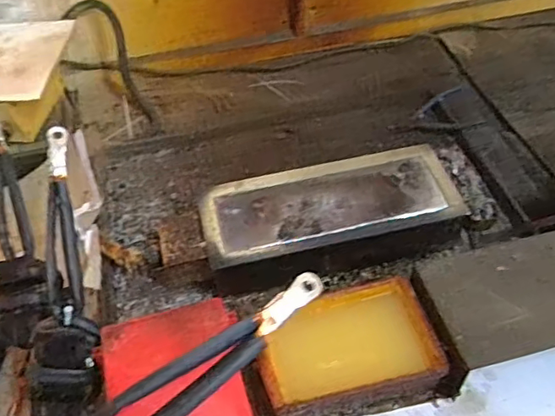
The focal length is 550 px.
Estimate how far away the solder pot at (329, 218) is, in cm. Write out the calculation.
Edge pixels: (204, 243), (460, 192)
Real size ≈ 35.9 cm
Size in the image = sqrt((460 - 204)^2 + (243 - 192)^2) = 261 px
Depth = focal length * real size / size in the image = 550 * 35.9 / 261 = 75.7 cm
